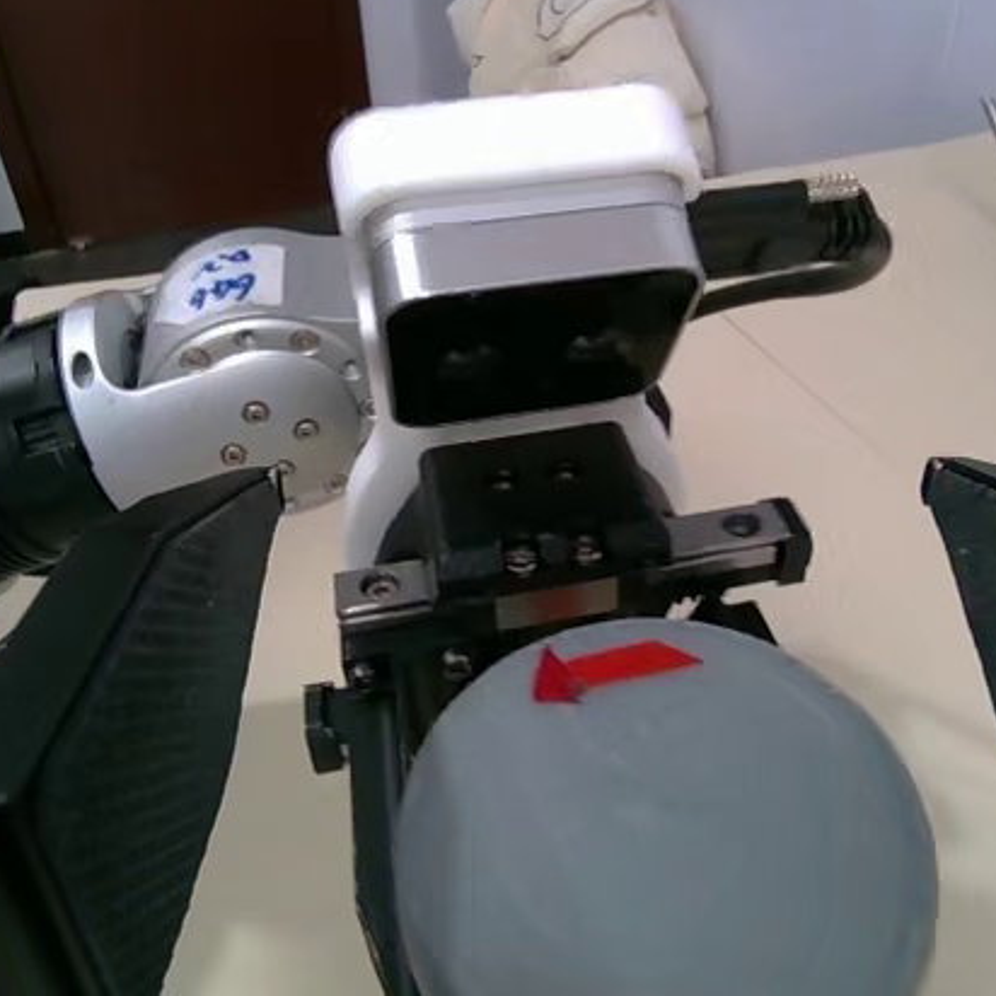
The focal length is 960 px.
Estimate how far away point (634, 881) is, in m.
0.074
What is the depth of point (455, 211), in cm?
10.8
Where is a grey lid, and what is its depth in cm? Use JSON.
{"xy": [707, 827], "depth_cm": 7.7}
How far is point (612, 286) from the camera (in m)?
0.112
